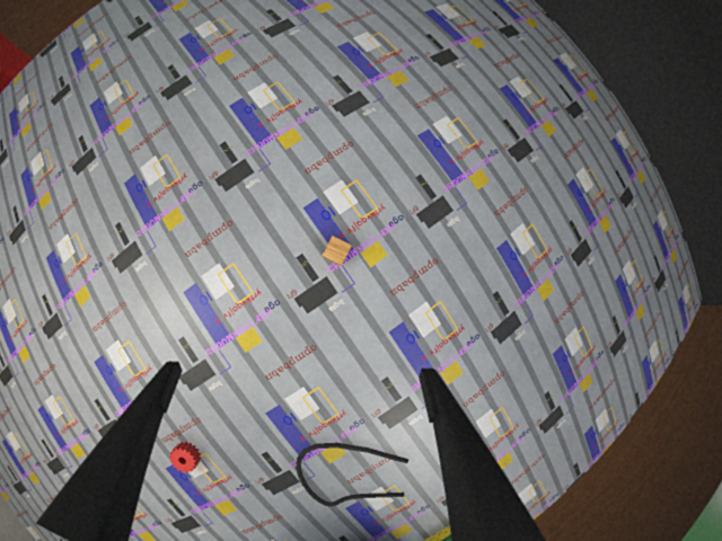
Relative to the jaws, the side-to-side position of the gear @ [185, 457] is 143 mm left.
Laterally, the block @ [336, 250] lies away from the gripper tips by 24 mm right.
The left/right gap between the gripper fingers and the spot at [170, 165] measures 173 mm left.
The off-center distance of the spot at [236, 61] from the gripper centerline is 106 mm left.
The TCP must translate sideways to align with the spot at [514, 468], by 275 mm right.
